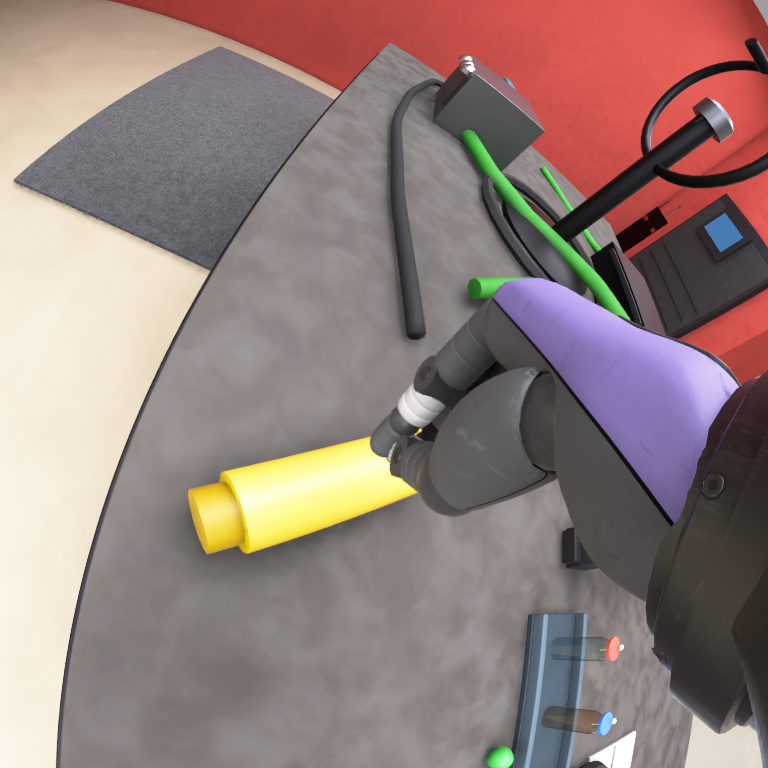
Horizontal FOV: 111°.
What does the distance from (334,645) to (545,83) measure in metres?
2.989

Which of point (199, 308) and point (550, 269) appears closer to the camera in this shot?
point (199, 308)

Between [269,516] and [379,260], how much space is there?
30.9 centimetres

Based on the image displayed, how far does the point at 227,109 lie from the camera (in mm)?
1522

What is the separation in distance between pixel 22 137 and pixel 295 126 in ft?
4.427

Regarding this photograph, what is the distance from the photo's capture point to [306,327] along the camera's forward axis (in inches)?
13.23

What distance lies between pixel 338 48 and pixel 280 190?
255.8 centimetres

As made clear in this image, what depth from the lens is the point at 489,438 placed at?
8.5 centimetres

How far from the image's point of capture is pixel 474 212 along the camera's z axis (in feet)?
2.027

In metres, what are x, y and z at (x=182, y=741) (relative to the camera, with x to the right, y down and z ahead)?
(-0.126, 0.224, 0.153)

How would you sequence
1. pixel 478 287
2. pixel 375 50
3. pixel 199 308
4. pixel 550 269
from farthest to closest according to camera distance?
1. pixel 375 50
2. pixel 550 269
3. pixel 478 287
4. pixel 199 308

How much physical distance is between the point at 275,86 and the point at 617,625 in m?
2.703

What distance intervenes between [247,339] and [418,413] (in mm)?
196

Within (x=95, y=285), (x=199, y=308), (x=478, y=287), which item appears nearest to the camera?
(x=199, y=308)

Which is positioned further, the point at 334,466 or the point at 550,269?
the point at 550,269

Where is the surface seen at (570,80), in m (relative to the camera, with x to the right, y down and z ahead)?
(1.237, -2.013, 1.885)

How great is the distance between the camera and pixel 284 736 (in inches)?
7.38

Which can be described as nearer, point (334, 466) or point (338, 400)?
point (334, 466)

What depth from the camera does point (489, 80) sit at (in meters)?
0.654

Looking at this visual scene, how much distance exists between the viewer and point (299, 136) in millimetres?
1717

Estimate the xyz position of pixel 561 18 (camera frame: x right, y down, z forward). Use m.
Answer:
(1.098, -2.261, 1.531)

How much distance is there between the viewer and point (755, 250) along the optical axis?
5.220 feet

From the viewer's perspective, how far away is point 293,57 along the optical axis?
79.55 inches
